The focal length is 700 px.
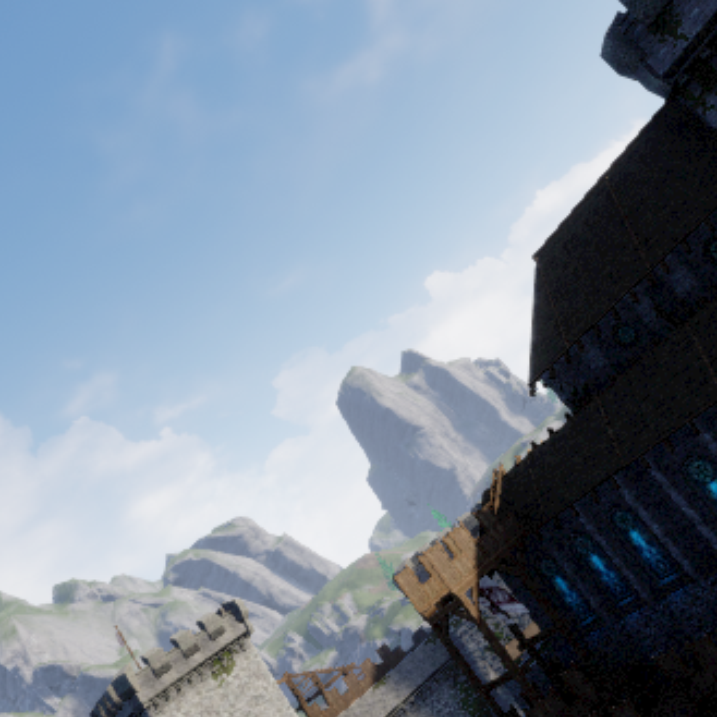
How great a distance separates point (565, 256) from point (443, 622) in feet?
63.8

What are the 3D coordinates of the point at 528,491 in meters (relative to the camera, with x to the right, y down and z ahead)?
(9.21, 7.11, 37.01)

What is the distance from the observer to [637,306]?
104 feet

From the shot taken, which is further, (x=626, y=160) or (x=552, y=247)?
(x=552, y=247)

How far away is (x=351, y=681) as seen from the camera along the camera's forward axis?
64.0 m

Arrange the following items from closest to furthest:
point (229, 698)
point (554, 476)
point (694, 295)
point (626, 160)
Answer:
point (694, 295)
point (626, 160)
point (554, 476)
point (229, 698)

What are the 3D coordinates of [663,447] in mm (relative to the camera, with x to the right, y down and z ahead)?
(13513, 3936, 30017)

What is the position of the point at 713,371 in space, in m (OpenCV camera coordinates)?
(14.51, 0.53, 27.51)

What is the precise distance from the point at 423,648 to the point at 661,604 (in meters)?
38.1

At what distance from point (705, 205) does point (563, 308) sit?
913cm

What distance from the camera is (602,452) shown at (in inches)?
1278

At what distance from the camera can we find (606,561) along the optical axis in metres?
34.1

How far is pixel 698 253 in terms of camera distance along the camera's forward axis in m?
29.3

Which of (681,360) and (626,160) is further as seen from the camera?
(626,160)

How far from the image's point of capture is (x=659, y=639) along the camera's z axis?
32413mm

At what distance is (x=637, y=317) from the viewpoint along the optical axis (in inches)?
1268

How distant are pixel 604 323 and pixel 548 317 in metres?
3.74

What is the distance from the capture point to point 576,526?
1367 inches

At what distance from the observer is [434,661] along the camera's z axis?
65.6m

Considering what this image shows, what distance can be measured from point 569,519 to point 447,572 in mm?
7232

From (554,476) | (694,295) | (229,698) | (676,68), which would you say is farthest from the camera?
(229,698)

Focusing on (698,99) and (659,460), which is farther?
(659,460)

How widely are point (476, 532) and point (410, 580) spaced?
34.6m
